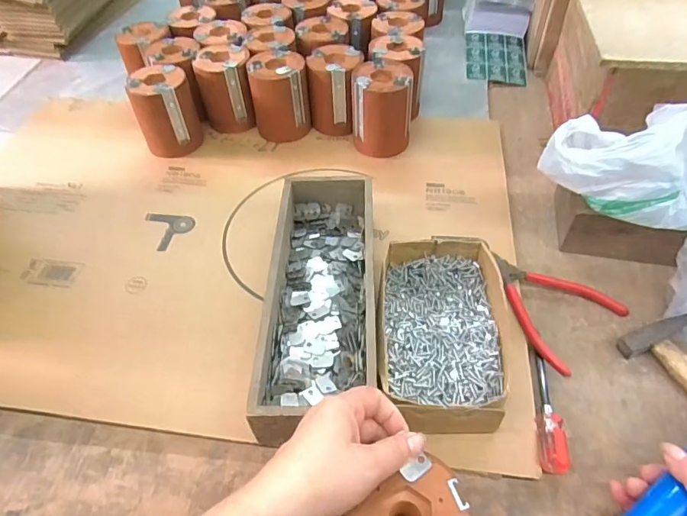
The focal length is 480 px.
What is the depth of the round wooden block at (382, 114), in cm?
64.8
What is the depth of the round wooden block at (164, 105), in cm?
66.3
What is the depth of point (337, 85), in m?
0.649
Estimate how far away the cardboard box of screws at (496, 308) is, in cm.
44.6
